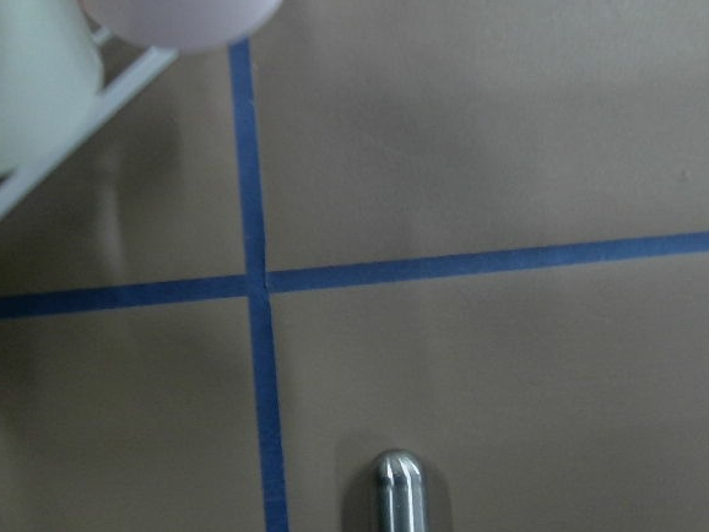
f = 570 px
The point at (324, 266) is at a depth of 0.257 m.
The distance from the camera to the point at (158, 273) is 0.252 m.
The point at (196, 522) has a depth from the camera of 0.240 m.
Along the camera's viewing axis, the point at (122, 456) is 0.242 m out.
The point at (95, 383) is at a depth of 0.245 m.
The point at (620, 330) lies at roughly 0.263 m from the camera.
